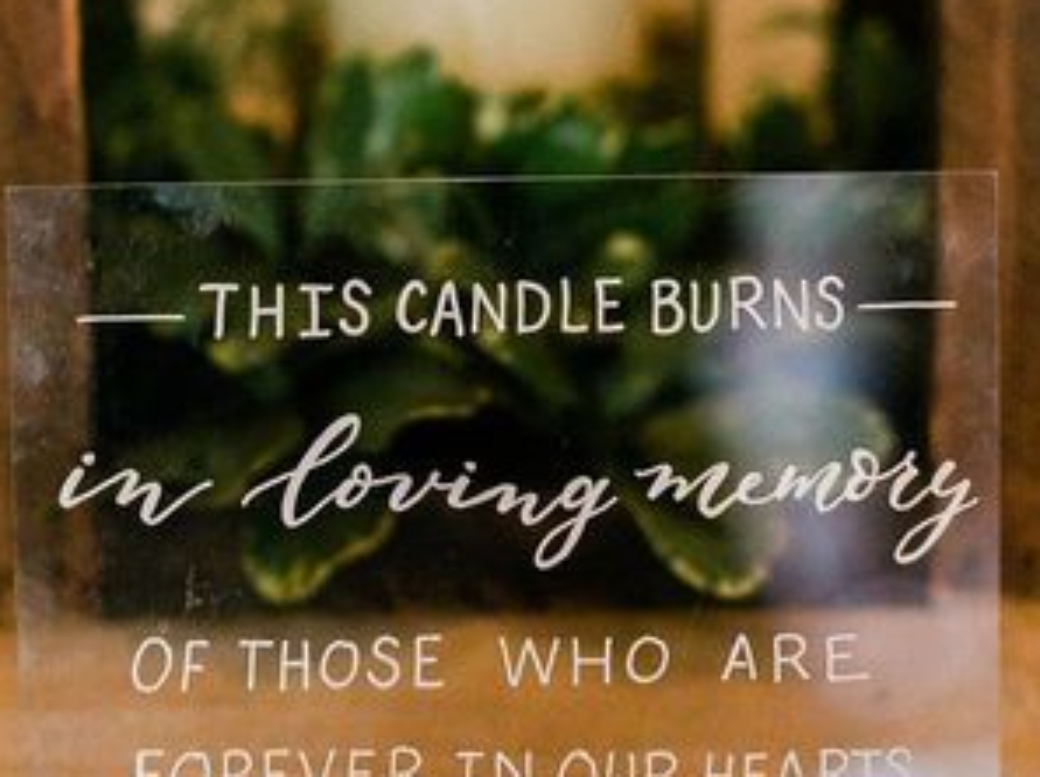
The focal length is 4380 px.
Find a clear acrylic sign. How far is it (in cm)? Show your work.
Pixel: (502, 498)
Opposite edges: (19, 533), (992, 470)
Size in pixels = √((992 - 19)² + (533 - 470)²) = 975 px
Actual size ≈ 18.2 cm
Distance = focal length · actual size / size in pixels = 4380 · 18.2 / 975 = 81.8 cm
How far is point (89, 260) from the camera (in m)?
0.802
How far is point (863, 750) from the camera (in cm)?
79.8
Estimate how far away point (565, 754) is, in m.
0.794
